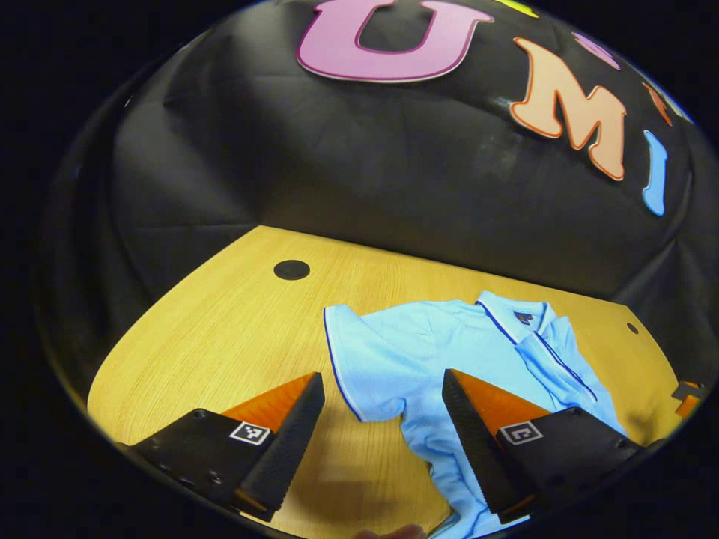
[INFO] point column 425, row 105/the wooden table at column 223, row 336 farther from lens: Point column 425, row 105
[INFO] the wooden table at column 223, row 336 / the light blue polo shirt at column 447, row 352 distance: 23.6 cm
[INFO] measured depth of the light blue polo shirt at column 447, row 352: 22.9 cm
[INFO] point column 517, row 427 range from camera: 5.7 cm
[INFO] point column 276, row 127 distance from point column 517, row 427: 45.7 cm
